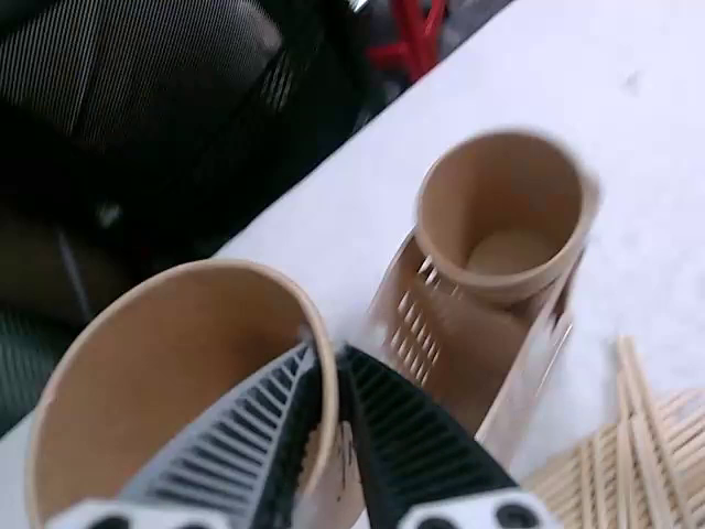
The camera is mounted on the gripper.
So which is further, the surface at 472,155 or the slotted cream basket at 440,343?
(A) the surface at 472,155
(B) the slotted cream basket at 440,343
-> B
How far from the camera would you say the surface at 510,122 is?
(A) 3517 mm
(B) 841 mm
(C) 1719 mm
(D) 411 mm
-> D
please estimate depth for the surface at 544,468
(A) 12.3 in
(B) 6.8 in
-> A
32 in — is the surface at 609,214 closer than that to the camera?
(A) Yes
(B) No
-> A
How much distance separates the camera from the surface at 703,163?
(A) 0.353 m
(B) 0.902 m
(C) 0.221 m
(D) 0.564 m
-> A
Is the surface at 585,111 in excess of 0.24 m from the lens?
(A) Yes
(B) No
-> A
